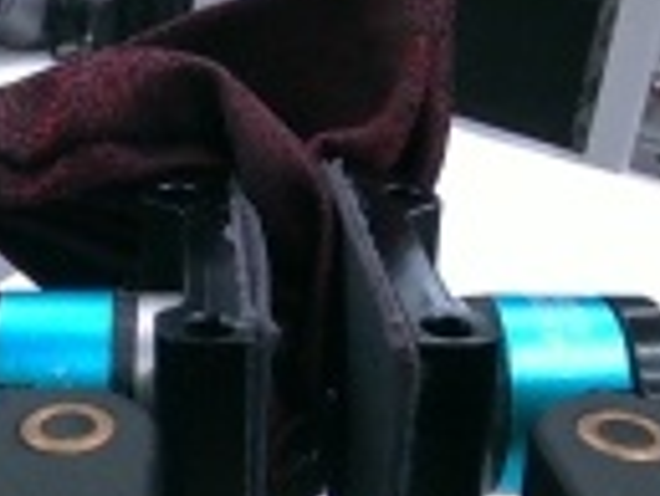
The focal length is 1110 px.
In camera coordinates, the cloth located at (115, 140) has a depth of 4.1 inches.
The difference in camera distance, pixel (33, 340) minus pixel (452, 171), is -21.7 inches.
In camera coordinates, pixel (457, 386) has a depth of 2.9 inches.
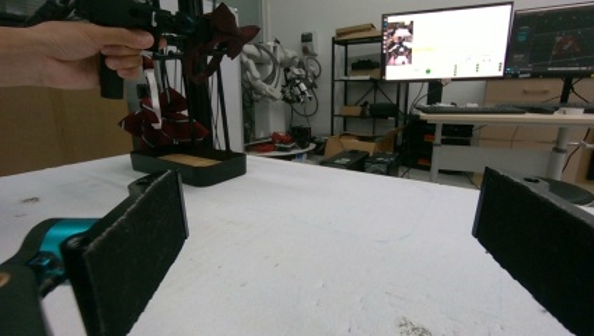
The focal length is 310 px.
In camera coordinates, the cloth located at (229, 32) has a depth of 13.4 inches.
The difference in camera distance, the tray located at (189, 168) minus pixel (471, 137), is -78.5 inches.
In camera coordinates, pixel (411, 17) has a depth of 62.3 inches.
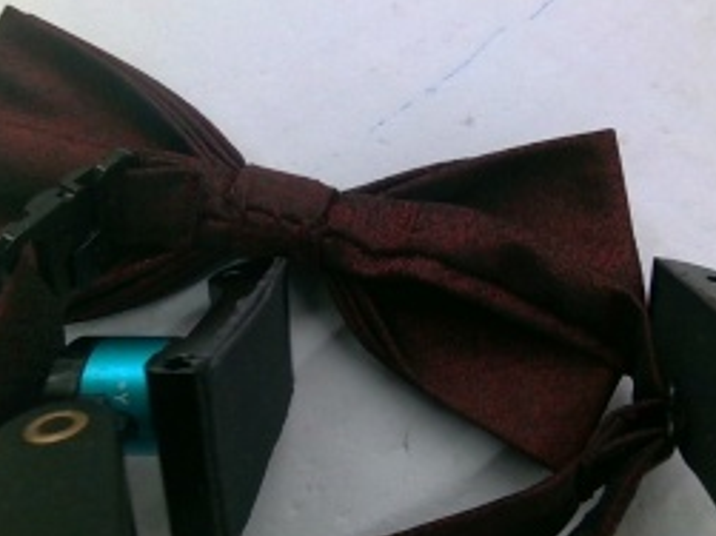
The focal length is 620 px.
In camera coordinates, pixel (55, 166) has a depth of 4.0 inches.
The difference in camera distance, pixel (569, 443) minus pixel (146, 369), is 1.0 inches.
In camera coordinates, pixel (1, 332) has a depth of 2.9 inches.
